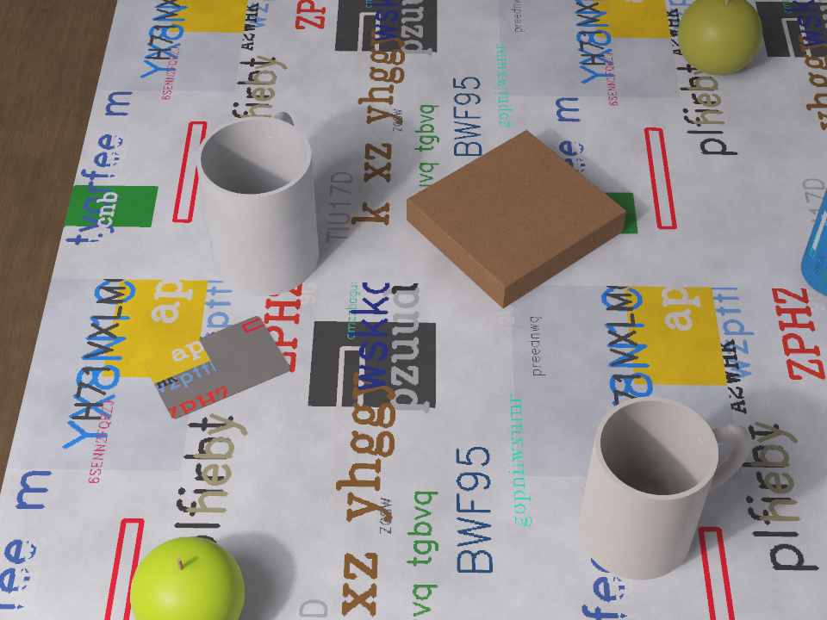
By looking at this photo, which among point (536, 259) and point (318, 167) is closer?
point (536, 259)

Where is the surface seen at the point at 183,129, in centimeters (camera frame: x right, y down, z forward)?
(-18.0, -14.1, 106.4)

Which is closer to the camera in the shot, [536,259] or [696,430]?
[696,430]

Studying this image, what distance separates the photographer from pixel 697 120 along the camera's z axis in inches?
42.26

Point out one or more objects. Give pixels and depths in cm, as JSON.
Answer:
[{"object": "box", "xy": [515, 217], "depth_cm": 97.4}]

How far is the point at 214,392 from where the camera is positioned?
904 mm

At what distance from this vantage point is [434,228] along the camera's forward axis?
38.33 inches

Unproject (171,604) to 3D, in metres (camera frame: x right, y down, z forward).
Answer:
(-0.133, 0.162, 0.748)

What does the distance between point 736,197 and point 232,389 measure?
405 mm

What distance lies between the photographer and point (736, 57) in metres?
1.071

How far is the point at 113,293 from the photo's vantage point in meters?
0.959

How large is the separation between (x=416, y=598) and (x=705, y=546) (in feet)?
0.595

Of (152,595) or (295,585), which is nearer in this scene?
(152,595)

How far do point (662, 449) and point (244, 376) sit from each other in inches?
11.11

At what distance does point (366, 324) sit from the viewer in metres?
0.942

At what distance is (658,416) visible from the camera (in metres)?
0.800

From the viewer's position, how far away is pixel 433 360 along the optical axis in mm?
923

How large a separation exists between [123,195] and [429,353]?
0.272 meters
